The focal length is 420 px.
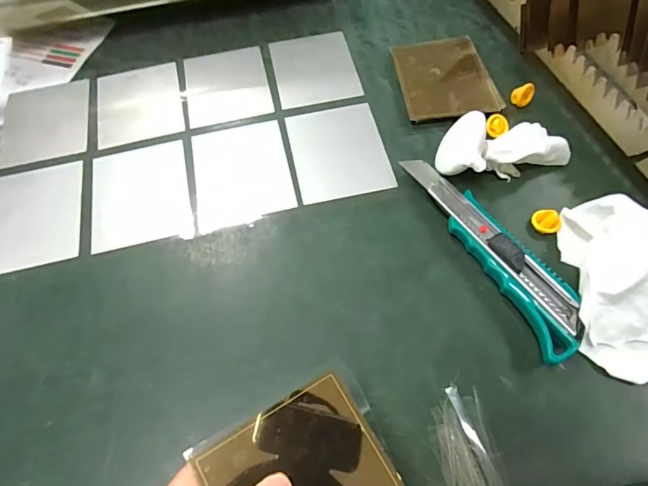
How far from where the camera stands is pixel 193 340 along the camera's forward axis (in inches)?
11.45

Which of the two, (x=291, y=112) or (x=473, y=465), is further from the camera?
(x=291, y=112)

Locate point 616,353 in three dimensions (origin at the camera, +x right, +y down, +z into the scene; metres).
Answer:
(0.189, 0.072, 0.272)

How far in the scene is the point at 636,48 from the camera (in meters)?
0.33

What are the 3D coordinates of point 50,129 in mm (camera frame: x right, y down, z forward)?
(-260, -108, 399)

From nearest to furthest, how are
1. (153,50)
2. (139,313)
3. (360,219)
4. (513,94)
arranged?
(139,313)
(360,219)
(513,94)
(153,50)

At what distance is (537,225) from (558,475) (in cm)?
16.9

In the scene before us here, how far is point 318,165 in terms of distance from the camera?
1.184 feet

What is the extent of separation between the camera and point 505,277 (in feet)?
0.94

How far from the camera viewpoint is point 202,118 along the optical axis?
394 millimetres

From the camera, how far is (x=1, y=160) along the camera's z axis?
383 mm

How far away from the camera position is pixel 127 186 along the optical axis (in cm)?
38.1

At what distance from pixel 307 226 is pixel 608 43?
11.89 inches

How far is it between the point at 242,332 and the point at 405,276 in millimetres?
124

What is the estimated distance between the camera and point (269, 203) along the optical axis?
34.0 cm

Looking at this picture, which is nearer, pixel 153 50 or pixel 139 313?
pixel 139 313

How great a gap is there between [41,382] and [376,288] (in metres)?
0.23

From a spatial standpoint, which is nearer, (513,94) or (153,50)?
(513,94)

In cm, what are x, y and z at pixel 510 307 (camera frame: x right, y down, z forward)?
(13.0, 4.5, 29.2)

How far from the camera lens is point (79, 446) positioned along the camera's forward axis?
0.26 m

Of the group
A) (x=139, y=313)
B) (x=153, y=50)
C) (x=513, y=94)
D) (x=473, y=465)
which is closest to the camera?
(x=473, y=465)

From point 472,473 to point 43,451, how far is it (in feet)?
0.86

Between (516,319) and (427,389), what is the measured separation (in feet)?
0.26
